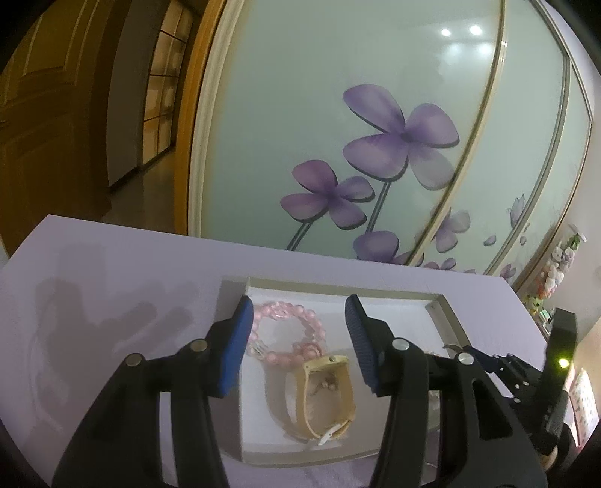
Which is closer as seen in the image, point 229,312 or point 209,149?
point 229,312

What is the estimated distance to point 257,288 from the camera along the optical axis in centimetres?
25.0

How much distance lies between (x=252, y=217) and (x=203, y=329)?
0.501 m

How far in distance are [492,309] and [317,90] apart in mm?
658

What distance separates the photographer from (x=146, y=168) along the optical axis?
2.106 m

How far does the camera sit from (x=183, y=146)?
0.488 meters

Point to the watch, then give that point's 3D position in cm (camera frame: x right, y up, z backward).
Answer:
(326,394), at (2.5, -13.9, -18.1)

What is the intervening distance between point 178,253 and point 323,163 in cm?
45.7

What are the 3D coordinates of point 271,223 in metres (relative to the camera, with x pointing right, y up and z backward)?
(-0.087, 0.066, -0.696)

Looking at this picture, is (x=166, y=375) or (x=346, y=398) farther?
(x=346, y=398)

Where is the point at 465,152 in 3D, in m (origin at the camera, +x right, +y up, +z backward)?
(0.573, 0.318, -0.602)

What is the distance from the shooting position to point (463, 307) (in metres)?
0.344

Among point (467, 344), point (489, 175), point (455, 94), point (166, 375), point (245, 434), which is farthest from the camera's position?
point (489, 175)

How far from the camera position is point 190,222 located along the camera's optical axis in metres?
0.633

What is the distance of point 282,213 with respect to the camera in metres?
0.680

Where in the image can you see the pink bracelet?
(286, 334)

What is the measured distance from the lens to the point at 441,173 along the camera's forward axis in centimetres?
64.8

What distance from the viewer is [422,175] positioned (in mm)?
648

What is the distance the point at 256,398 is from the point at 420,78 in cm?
75.8
